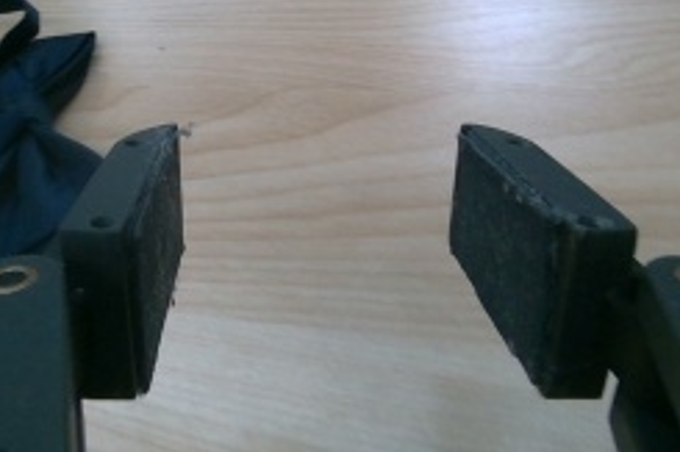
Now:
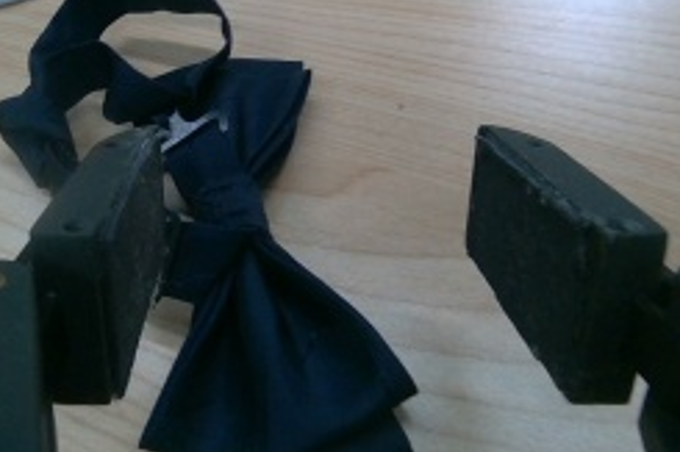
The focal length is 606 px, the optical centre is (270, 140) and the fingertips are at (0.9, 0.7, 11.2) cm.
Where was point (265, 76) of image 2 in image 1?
[65, 43]
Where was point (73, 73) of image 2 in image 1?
out of view
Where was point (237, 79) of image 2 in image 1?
[43, 47]
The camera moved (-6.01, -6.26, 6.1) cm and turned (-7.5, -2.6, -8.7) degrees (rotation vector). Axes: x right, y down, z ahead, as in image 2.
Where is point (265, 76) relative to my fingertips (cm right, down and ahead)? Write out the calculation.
In image 1: (65, 43)
Lens distortion: small
Without the rotation = (65, 43) rotated by (7.5, 2.6, 8.7) degrees = (112, -67)
Shift in x = 112 - 265 = -153 px
Pixels from centre = 112 - 270 = -158 px
Depth = (focal length * move right - pixels from centre * move ahead) / shift = (606 * (-6.01) - (-158) * 6.1) / (-153) = (-3642.06 - (-963.8)) / (-153) = -2678.26 / (-153) = 17.5 cm
Right of the camera = (x - centre x) * depth / focal length = (265 - 270) * 17.5 / 606 = -0.1 cm
Down from the camera = (y - centre y) * depth / focal length = (76 - 140) * 17.5 / 606 = -1.8 cm
Offset = (right, down, depth) - fingertips = (-0.1, -1.8, 17.5) - (0.9, 0.7, 11.2) = (-1.0, -2.5, 6.3) cm
Is that point where the fingertips would close? no
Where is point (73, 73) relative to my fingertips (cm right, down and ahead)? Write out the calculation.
In image 1: out of view, so can't triangulate
Estimated depth: about 17.2 cm
Right of the camera = (x - centre x) * depth / focal length = (73 - 270) * 17.2 / 606 = -5.6 cm
Down from the camera = (y - centre y) * depth / focal length = (73 - 140) * 17.2 / 606 = -1.9 cm
Offset = (right, down, depth) - fingertips = (-5.6, -1.9, 17.2) - (0.9, 0.7, 11.2) = (-6.5, -2.6, 6.0) cm
Is that point where the fingertips would close? no
